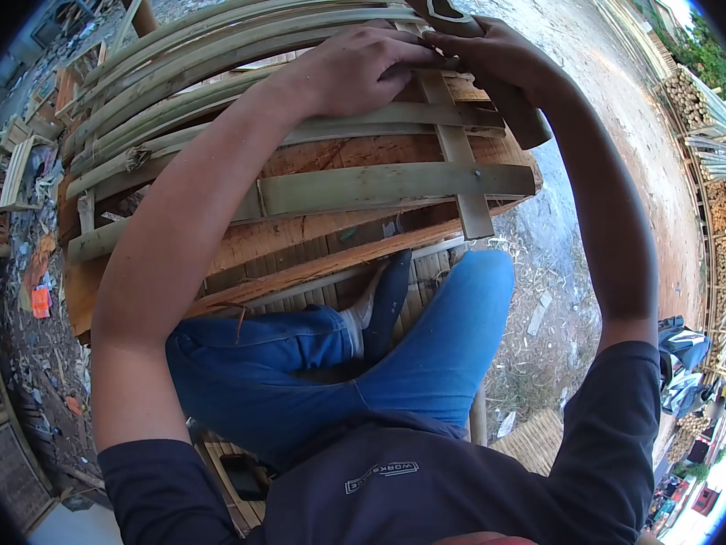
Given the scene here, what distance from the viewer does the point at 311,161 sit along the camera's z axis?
23.3 cm

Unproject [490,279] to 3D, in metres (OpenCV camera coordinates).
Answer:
(0.254, 0.013, 0.518)

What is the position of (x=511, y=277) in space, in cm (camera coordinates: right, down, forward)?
(32.2, 0.9, 54.6)

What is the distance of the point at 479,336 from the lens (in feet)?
1.56

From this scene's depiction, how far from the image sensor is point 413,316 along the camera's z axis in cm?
60.0

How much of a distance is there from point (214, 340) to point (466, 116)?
19.13 inches

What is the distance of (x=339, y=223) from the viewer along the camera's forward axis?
0.768ft

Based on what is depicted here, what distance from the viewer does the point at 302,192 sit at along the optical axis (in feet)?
0.68

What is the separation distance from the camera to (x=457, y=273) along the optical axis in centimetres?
54.5

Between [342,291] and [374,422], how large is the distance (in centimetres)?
28.4

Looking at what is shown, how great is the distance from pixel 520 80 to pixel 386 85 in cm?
12.5

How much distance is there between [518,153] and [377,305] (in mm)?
362

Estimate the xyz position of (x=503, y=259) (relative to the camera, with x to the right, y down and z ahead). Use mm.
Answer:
(305, -31, 550)

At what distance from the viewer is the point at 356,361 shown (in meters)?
0.53

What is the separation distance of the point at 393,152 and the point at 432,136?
46 millimetres

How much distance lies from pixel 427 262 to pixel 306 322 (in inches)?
11.47

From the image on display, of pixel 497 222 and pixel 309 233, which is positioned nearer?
pixel 309 233

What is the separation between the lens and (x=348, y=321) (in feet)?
1.75

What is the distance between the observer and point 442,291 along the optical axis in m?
0.54
